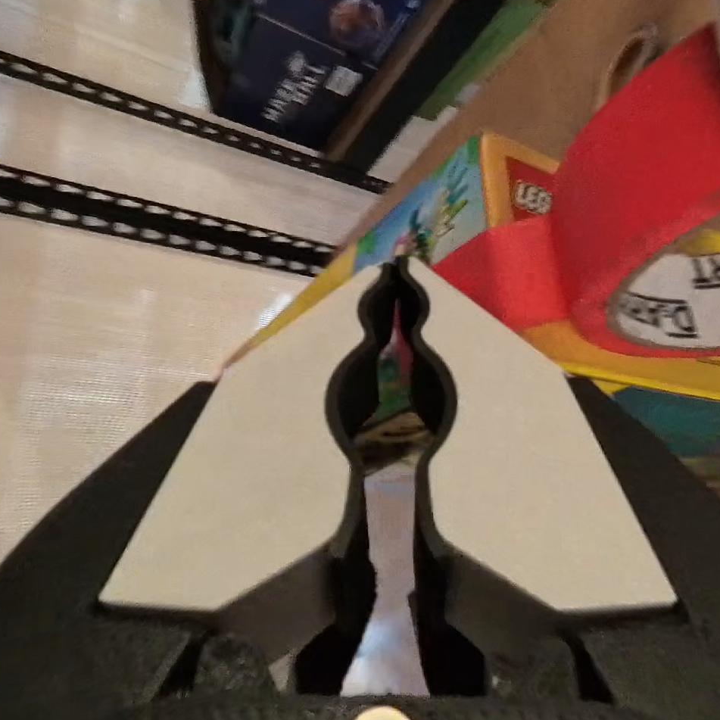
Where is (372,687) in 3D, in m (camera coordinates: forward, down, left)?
(0.614, 0.314, -0.015)

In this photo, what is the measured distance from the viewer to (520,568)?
0.069m

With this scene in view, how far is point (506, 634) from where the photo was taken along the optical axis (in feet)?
0.228

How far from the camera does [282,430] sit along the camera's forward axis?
89 millimetres

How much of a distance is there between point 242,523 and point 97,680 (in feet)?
0.068

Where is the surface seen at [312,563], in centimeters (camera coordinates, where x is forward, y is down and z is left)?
(7.1, 2.3, 0.5)

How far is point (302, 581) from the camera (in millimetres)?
71

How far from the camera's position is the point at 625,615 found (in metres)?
0.064

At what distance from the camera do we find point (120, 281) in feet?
2.206

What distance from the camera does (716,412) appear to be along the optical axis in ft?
0.559

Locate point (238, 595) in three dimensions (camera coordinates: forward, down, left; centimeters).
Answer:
(6.8, 2.5, 1.3)

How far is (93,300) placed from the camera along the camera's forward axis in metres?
0.650

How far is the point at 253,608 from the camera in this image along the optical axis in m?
0.068
